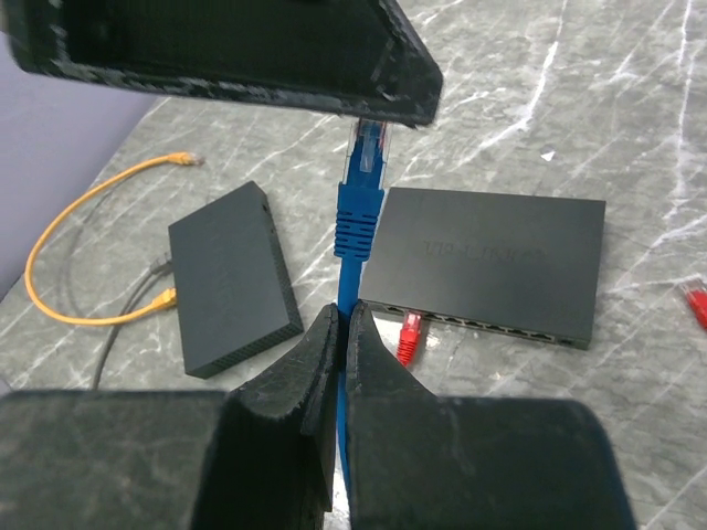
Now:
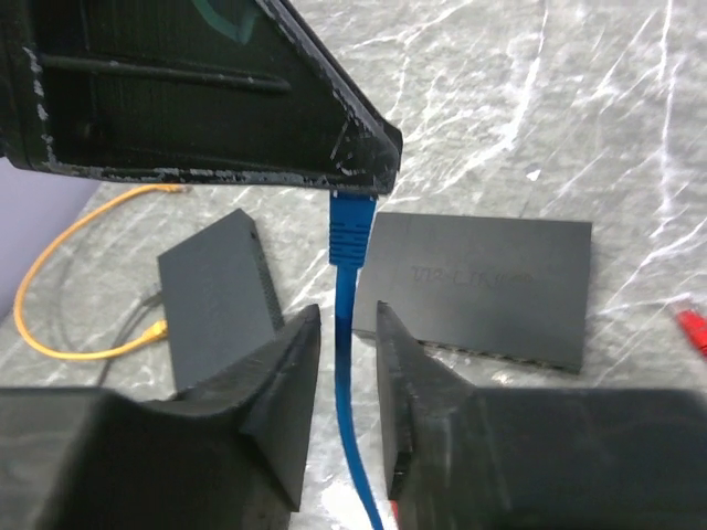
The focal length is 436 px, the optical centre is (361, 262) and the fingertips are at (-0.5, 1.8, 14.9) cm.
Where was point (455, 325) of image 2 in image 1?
[465, 298]
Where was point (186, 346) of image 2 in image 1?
[194, 314]
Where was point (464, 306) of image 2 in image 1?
[475, 280]
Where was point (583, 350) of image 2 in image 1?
[592, 326]
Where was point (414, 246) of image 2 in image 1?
[426, 221]
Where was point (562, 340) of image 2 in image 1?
[572, 316]
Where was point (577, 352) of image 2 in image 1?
[586, 328]
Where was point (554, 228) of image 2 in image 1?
[566, 205]
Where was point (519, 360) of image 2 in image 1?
[529, 334]
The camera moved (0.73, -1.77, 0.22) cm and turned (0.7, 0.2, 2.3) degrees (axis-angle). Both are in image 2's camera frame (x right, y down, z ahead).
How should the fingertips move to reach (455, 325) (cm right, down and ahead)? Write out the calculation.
In image 1: (465, 298)
Lens distortion: small
With the camera's turn undone = (465, 298) rotated by (-0.7, -0.2, -2.3) degrees = (465, 299)
Parallax in y = 299 - 325 = -26 px
Pixels from centre = 299 - 262 = 37 px
Depth = (focal length · move down - pixels from centre · move ahead) / parallax = (436 · (-1.77) - 37 · 0.22) / (-26) = (-771.72 - 8.14) / (-26) = -779.86 / (-26) = 30.0 cm
Right of the camera = (x - centre x) · depth / focal length = (455 - 361) · 30.0 / 436 = 6.5 cm
Down from the camera = (y - centre y) · depth / focal length = (325 - 262) · 30.0 / 436 = 4.3 cm
Offset = (right, down, depth) - fingertips = (6.5, 4.3, 30.0) - (-0.5, 1.8, 14.9) = (7.0, 2.5, 15.1) cm
Between the fingers? no
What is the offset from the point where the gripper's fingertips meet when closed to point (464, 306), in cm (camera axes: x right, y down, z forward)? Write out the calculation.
In image 1: (475, 280)
Lens distortion: small
With the camera's turn undone = (475, 280) rotated by (-0.7, -0.2, -2.3) degrees = (474, 281)
Parallax in y = 281 - 306 = -25 px
Pixels from centre = 281 - 262 = 19 px
Depth = (focal length · move down - pixels from centre · move ahead) / parallax = (436 · (-1.77) - 19 · 0.22) / (-25) = (-771.72 - 4.18) / (-25) = -775.9 / (-25) = 31.0 cm
Right of the camera = (x - centre x) · depth / focal length = (464 - 361) · 31.0 / 436 = 7.3 cm
Down from the camera = (y - centre y) · depth / focal length = (306 - 262) · 31.0 / 436 = 3.1 cm
Offset = (right, down, depth) - fingertips = (7.3, 3.1, 31.0) - (-0.5, 1.8, 14.9) = (7.8, 1.3, 16.1) cm
Between the fingers? no
